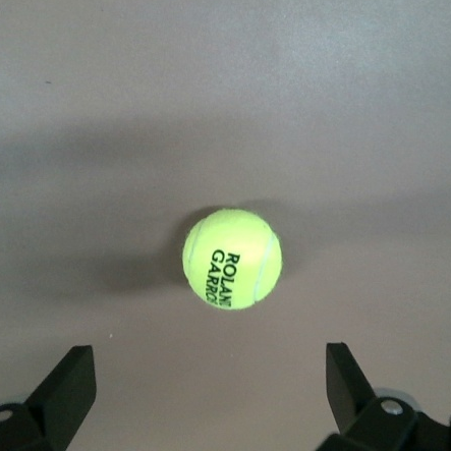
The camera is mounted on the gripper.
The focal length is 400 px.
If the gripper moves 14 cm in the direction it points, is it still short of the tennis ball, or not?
No.
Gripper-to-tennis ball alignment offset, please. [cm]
0.8 to the right, then 2.2 up
